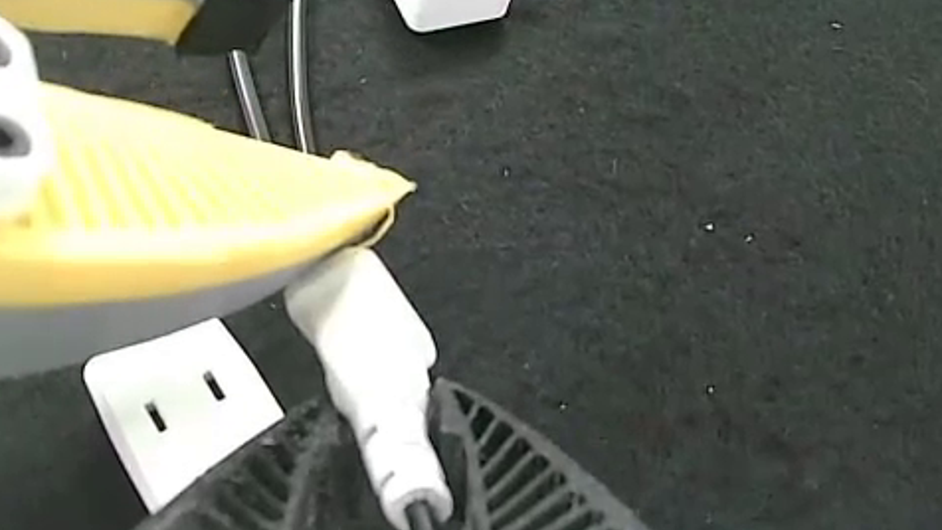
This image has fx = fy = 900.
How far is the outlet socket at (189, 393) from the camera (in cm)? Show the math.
Actual size ≈ 3.0 cm
Edges: (112, 442), (248, 357)
Size in pixels = √((248 − 112)² + (442 − 357)²) = 160 px
Distance from the camera = focal length × actual size ÷ size in pixels = 900 × 3.0 ÷ 160 = 16.9 cm
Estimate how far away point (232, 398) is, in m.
0.177
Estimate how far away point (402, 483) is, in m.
0.111
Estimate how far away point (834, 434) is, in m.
0.216
